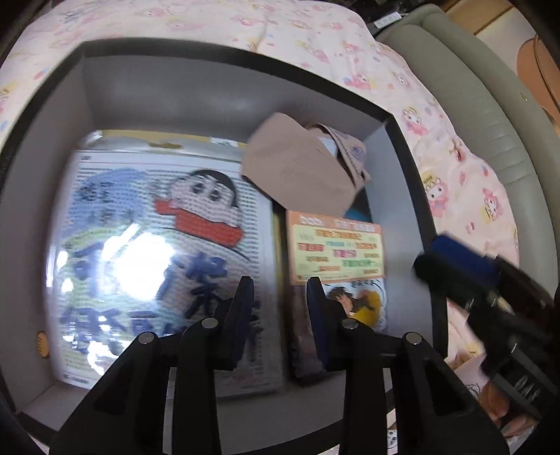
(1) Distance of the grey-lined box at 223,94 from the lens, in cm?
Solution: 14.3 cm
(2) What's the as-the-crow-flies distance from the orange-headed card pack at 336,245 to the tan pouch at 298,168, in cm?
Solution: 6.9 cm
(3) Which one is more distant from the lens: the spot at pixel 191,160 or the glossy cartoon-boy pack at 157,252?
Solution: the spot at pixel 191,160
